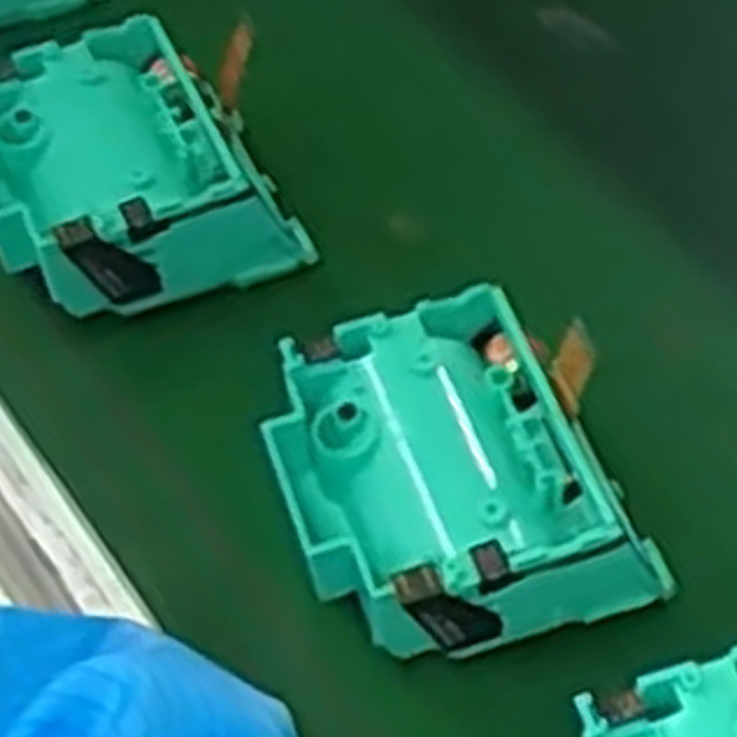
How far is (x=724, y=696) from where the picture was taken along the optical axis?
318mm

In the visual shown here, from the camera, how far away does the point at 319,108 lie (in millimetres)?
653

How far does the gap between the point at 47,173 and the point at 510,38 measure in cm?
25.5

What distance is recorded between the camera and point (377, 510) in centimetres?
36.6

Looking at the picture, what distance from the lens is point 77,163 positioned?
1.454 ft

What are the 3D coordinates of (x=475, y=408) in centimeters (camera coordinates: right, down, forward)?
(2.4, 0.9, 36.8)

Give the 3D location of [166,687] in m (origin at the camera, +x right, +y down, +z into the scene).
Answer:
(-0.036, 0.056, 0.293)

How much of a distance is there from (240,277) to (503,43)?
242 mm

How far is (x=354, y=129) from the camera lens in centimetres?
66.6

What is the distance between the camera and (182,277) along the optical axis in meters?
0.437

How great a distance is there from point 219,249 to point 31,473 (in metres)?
0.076

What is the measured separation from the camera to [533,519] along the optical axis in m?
0.358

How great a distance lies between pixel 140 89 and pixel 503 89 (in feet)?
0.798

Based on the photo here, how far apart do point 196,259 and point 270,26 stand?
0.224 m

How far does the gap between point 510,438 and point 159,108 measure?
155 millimetres

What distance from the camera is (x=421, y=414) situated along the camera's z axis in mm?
369

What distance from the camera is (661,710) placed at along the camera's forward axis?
12.53 inches

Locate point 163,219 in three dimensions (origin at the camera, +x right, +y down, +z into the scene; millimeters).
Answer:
(-52, -38, 417)
